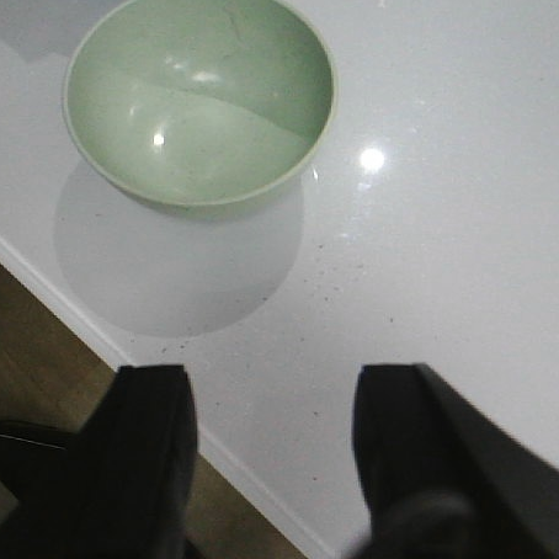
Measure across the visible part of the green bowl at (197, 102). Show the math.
Real size ≈ 12.8 cm
Opposite edges: (64, 94), (333, 94)
Size in pixels = 333 - 64 = 269 px
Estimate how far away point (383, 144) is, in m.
0.349
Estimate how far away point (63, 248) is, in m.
0.328
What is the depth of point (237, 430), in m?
0.285
